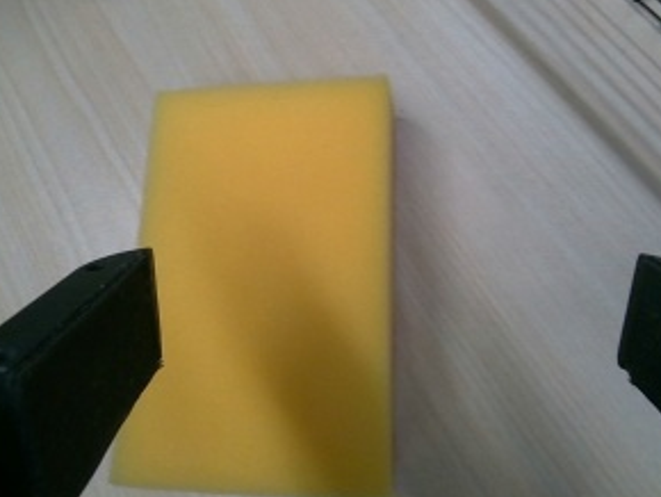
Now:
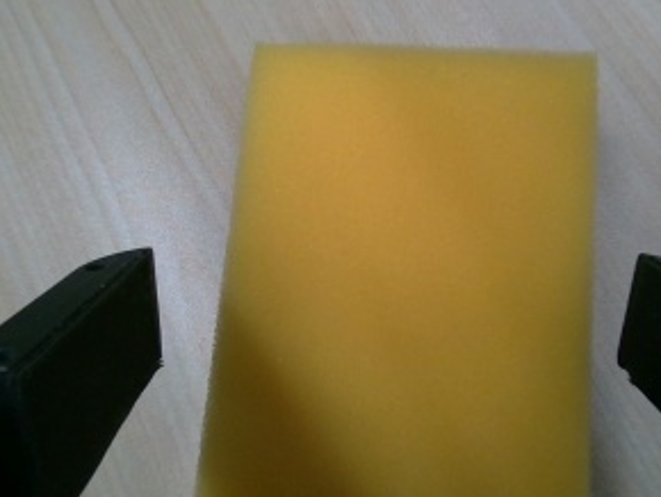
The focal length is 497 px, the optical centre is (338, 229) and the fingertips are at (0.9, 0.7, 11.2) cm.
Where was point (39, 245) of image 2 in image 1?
[20, 259]
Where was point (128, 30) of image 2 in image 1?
[84, 93]
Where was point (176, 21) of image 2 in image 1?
[119, 83]
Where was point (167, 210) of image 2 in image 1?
[114, 224]
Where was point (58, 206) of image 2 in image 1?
[33, 228]
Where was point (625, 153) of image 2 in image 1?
[448, 145]
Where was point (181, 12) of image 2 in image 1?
[122, 76]
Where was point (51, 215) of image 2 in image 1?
[28, 235]
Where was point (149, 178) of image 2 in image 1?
[100, 201]
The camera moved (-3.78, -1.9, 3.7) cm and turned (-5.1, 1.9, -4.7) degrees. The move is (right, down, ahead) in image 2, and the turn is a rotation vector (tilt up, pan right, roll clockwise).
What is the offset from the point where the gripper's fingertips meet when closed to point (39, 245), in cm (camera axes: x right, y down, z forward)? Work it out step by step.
In image 1: (20, 259)
Lens distortion: small
Corrected for the turn = (20, 259) rotated by (5.1, -1.9, 4.7) degrees = (-4, 187)
Disparity in y = 187 − 245 = -58 px
Pixels from centre = 187 − 229 = -42 px
Depth = (focal length × move down − pixels from centre × move ahead) ÷ disparity = (497 × (-1.9) − (-42) × 3.7) ÷ (-58) = (-944.3 − (-155.4)) ÷ (-58) = -788.9 ÷ (-58) = 13.6 cm
Right of the camera = (x − centre x) × depth ÷ focal length = (39 − 338) × 13.6 ÷ 497 = -8.2 cm
Down from the camera = (y − centre y) × depth ÷ focal length = (245 − 229) × 13.6 ÷ 497 = 0.4 cm
From the fingertips = (right, down, depth) − fingertips = (-8.2, 0.4, 13.6) − (0.9, 0.7, 11.2) = (-9.1, -0.3, 2.4) cm
If I closed now, would that point be between the fingertips? no
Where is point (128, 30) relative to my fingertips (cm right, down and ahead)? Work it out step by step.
In image 1: (84, 93)
Lens distortion: small
Corrected for the turn = (84, 93) rotated by (5.1, -1.9, 4.7) degrees = (69, 19)
Disparity in x = 69 − 128 = -59 px
Pixels from centre = 69 − 338 = -269 px
Depth = (focal length × move right − pixels from centre × move ahead) ÷ disparity = (497 × (-3.78) − (-269) × 3.7) ÷ (-59) = (-1878.66 − (-995.3)) ÷ (-59) = -883.36 ÷ (-59) = 15.0 cm
Right of the camera = (x − centre x) × depth ÷ focal length = (128 − 338) × 15.0 ÷ 497 = -6.3 cm
Down from the camera = (y − centre y) × depth ÷ focal length = (30 − 229) × 15.0 ÷ 497 = -6.0 cm
From the fingertips = (right, down, depth) − fingertips = (-6.3, -6.0, 15.0) − (0.9, 0.7, 11.2) = (-7.2, -6.7, 3.8) cm
If I closed now, would that point be between the fingertips? no
